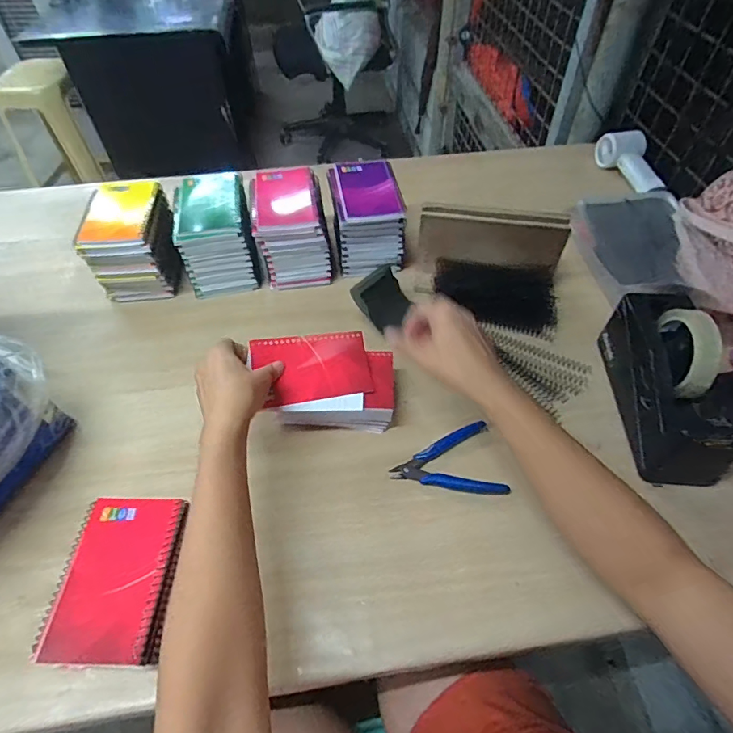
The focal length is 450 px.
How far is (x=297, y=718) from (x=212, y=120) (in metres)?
2.46

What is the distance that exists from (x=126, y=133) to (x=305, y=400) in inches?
95.95

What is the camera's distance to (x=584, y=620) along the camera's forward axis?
428 mm

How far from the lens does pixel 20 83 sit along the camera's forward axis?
6.794ft

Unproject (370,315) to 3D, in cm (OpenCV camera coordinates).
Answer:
(0.5, -7.2, 63.3)

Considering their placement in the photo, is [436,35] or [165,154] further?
[165,154]

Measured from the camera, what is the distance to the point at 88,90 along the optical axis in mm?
2103

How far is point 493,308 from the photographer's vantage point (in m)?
0.66

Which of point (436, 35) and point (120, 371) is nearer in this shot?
point (120, 371)

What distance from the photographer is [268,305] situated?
0.70m

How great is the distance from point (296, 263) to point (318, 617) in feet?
1.53

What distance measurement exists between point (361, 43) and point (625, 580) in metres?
2.75

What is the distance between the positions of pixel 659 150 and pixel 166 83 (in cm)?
213.8

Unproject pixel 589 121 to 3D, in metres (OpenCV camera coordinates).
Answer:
(0.483, -0.531, 0.972)

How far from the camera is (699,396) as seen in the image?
0.49 m

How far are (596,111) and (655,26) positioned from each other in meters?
0.17

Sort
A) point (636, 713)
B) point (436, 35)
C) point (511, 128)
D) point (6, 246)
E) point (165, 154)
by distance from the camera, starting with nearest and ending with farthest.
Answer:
point (6, 246)
point (636, 713)
point (511, 128)
point (436, 35)
point (165, 154)

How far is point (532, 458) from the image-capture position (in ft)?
1.37

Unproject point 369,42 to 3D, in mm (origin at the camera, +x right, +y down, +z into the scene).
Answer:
(17, -1751, 2411)

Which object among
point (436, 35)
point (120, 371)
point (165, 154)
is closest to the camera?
point (120, 371)

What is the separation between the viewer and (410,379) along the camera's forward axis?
606 mm

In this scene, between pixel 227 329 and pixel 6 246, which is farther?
pixel 6 246

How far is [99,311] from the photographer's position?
0.70 m
